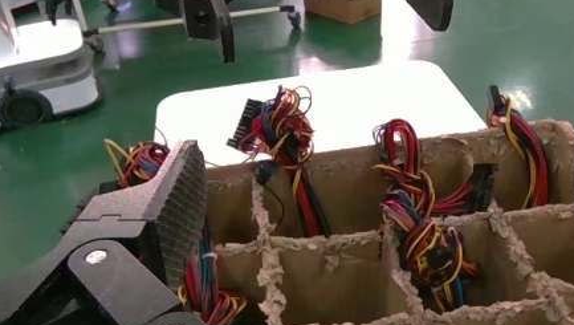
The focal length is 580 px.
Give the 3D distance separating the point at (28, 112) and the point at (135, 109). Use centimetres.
42.0
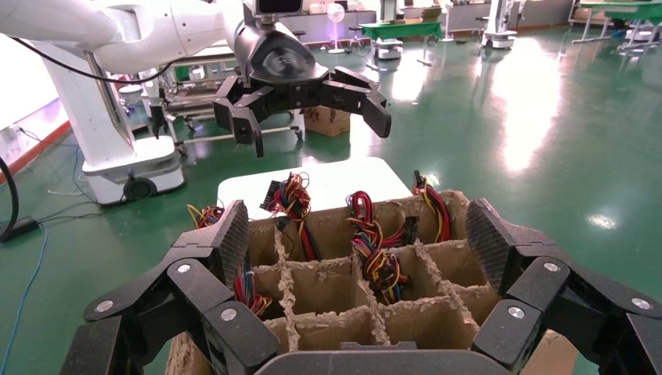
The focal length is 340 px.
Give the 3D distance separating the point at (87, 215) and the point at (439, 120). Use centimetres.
309.9
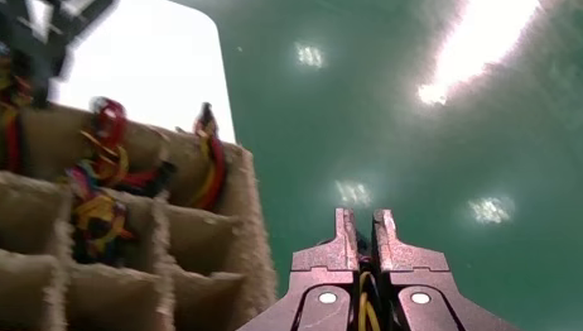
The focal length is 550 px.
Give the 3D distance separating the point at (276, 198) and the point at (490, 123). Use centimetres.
176.9
